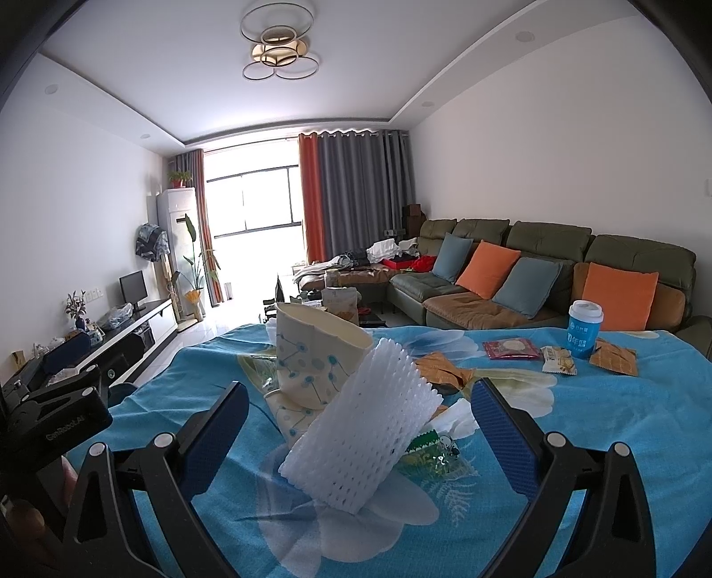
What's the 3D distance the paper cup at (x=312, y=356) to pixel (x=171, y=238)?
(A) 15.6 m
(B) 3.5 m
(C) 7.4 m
(B)
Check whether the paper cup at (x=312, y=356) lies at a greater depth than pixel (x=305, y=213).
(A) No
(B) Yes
(A)
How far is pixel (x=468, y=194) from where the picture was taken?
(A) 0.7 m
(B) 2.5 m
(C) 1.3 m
(B)
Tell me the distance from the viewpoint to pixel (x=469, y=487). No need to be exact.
0.2 m
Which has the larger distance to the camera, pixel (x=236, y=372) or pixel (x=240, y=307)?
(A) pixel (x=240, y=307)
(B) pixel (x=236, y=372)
(A)
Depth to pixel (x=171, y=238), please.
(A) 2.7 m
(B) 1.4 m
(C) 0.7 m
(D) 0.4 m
(A)
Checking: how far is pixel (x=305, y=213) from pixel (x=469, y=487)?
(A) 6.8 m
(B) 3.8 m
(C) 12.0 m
(B)
